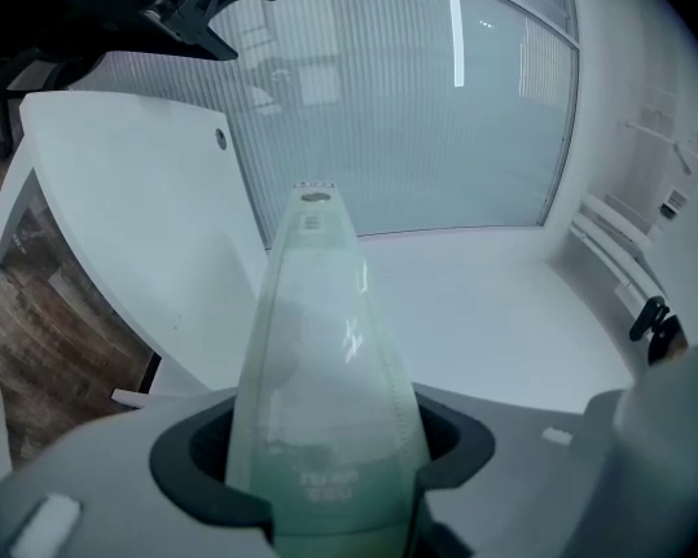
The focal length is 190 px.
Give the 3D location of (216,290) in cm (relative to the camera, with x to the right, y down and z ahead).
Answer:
(-31.0, 2.4, 40.0)

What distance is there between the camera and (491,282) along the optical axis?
91.3 cm

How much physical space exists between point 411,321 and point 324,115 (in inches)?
31.74

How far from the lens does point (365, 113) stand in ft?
1.748

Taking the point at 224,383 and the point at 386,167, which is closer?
the point at 224,383

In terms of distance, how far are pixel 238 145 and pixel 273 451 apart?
0.773m

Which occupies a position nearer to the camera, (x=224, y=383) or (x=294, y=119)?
(x=224, y=383)

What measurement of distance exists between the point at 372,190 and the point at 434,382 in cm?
73.3

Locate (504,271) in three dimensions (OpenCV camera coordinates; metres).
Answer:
(0.887, -0.055, 0.972)

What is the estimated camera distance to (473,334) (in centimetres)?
73.2

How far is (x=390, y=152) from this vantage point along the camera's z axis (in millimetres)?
628

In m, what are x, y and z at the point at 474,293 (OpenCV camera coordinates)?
(0.610, 0.062, 0.870)

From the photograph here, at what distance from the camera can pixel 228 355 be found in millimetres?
401

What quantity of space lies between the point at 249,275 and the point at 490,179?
3.476 feet

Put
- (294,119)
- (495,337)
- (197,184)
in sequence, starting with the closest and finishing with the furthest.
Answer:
(197,184) → (294,119) → (495,337)

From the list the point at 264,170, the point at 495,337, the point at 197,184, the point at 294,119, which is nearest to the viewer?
the point at 197,184

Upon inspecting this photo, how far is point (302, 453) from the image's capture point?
2.20 inches

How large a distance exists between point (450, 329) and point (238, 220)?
88.6 centimetres

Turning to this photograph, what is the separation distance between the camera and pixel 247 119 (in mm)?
479

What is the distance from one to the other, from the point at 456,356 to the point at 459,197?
0.661 meters

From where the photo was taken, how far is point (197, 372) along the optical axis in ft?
0.916

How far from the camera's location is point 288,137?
54.6 centimetres

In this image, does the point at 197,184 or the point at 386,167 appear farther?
the point at 386,167
